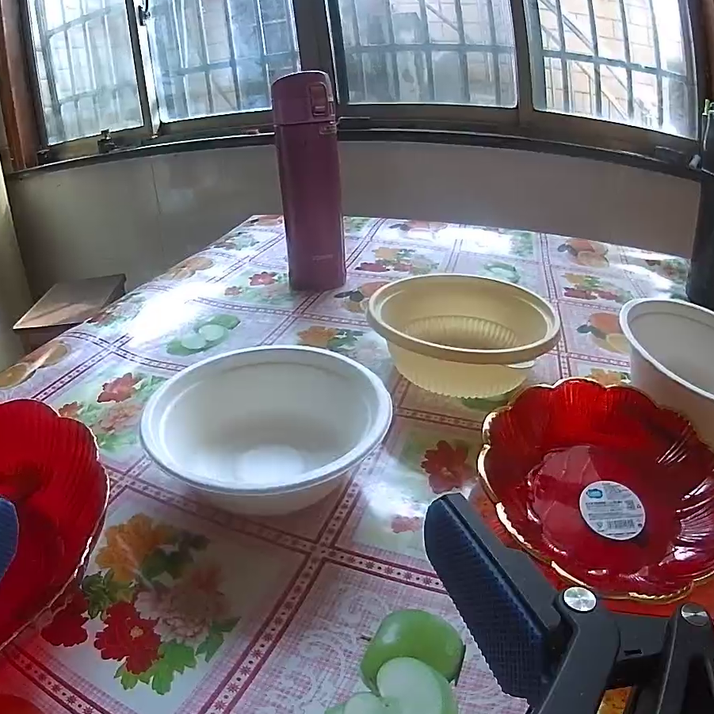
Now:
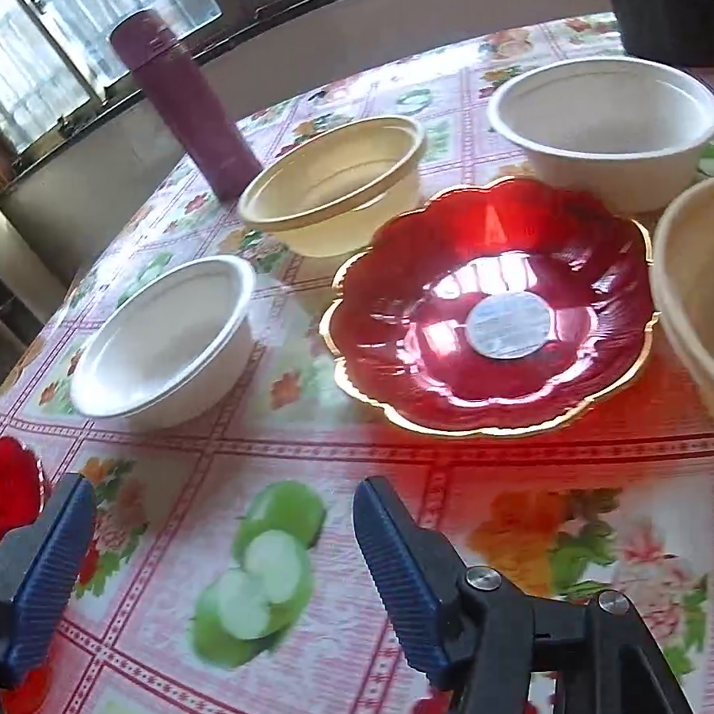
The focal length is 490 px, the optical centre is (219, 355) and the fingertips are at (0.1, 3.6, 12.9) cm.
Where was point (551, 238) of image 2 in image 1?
[653, 446]
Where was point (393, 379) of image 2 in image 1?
[528, 531]
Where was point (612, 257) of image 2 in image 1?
[701, 476]
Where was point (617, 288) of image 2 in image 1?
[699, 503]
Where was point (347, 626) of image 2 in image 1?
out of view
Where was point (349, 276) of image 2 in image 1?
[493, 426]
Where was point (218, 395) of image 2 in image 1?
[320, 498]
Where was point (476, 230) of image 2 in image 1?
[595, 421]
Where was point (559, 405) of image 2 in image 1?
[654, 584]
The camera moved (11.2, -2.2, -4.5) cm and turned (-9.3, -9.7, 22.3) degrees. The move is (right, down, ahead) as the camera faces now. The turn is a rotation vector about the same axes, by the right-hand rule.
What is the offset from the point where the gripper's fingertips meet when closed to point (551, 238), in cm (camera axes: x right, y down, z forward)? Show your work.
Match in image 1: (653, 446)
Lens distortion: too large to triangulate
Depth by eye ≈ 20.1 cm
Right of the camera ≈ 16.8 cm
Down from the camera ≈ -5.9 cm
Offset = (right, down, depth) - fingertips = (16.8, -5.9, 20.1) - (0.1, 3.6, 12.9) = (16.7, -9.5, 7.2) cm
Between the fingers? no
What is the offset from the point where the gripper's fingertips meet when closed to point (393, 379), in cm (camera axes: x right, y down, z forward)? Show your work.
Match in image 1: (528, 531)
Lens distortion: too large to triangulate
Depth by eye ≈ 19.8 cm
Right of the camera ≈ 7.4 cm
Down from the camera ≈ 1.0 cm
Offset = (right, down, depth) - fingertips = (7.4, 1.0, 19.8) - (0.1, 3.6, 12.9) = (7.3, -2.6, 6.9) cm
Between the fingers? no
